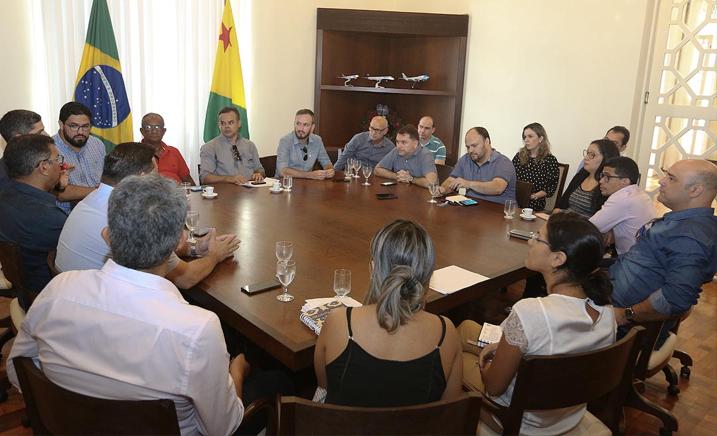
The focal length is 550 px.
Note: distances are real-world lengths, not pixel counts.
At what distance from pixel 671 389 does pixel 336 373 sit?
2.44m

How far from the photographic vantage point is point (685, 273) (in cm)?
240

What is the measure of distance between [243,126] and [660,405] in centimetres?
493

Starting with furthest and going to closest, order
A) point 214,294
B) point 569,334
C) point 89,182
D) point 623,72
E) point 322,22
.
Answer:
point 322,22 > point 623,72 > point 89,182 > point 214,294 > point 569,334

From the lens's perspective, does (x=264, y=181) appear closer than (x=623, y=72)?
Yes

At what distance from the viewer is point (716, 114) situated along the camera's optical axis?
196 inches

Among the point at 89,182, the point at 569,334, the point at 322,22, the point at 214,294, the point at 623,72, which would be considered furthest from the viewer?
the point at 322,22

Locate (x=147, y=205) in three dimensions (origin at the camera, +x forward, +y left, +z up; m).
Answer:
(1.54, 0.60, 0.03)

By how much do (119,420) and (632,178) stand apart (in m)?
3.17

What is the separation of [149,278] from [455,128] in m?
5.61

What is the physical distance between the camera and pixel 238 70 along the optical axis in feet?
20.3

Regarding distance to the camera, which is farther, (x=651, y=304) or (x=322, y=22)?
(x=322, y=22)

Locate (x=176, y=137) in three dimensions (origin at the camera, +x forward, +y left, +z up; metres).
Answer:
(5.97, 1.98, 0.88)

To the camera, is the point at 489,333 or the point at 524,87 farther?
the point at 524,87

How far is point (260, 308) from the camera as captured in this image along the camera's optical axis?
2.11m

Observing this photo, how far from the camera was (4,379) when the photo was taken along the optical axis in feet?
8.90

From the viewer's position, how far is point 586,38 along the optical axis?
18.3ft

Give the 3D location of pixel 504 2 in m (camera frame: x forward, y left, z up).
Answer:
(6.14, -1.64, 2.42)

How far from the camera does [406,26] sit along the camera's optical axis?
6.50 metres

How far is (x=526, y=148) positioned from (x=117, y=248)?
4364mm

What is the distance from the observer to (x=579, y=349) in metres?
1.84

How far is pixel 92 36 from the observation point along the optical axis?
16.5 feet

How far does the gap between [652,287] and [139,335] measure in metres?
2.27
